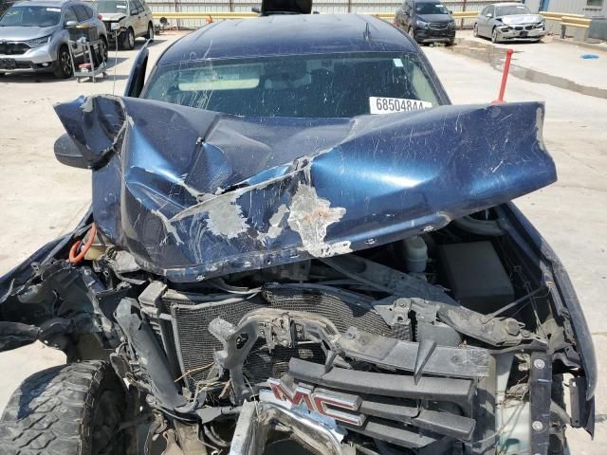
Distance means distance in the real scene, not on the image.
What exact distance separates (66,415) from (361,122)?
1.67 meters

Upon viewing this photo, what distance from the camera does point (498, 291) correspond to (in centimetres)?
199

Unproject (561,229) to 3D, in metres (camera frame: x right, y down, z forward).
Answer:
(2.37, 0.02, 4.84)

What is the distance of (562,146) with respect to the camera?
7.36 m

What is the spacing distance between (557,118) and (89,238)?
8.60 meters

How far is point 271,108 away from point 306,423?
1.64 m

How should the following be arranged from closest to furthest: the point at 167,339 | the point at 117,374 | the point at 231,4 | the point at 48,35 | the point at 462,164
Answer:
the point at 462,164 → the point at 167,339 → the point at 117,374 → the point at 48,35 → the point at 231,4

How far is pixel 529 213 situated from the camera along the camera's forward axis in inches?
204

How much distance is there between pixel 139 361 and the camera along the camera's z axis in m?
2.00

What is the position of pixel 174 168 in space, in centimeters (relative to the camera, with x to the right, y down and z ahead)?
(-47, -22, 192)

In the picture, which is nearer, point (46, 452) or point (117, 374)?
point (46, 452)

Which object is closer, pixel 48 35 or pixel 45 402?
pixel 45 402

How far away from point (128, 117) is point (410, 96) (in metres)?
1.59

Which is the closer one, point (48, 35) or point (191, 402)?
point (191, 402)

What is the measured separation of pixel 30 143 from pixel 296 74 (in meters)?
6.22

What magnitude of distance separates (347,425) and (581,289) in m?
2.87

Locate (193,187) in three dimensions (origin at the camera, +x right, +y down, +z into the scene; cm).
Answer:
(-39, -14, 187)

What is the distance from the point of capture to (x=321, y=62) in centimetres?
296

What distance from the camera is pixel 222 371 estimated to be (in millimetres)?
1929

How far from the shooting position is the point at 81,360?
2.59 meters

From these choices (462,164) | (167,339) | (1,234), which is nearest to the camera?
(462,164)

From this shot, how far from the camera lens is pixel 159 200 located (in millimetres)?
1827

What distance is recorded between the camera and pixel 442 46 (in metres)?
19.2
